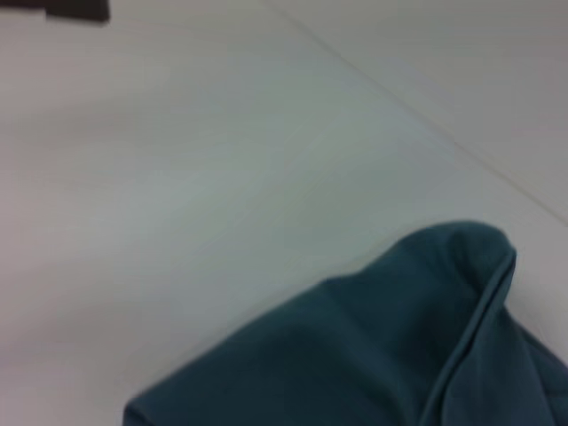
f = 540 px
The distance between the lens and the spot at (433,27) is 607 mm.
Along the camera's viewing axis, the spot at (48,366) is 281 mm out.
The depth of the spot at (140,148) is 414 mm.
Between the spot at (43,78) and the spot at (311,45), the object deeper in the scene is the spot at (311,45).
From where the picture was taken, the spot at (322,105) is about 479 mm away.
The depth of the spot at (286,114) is 463 mm.
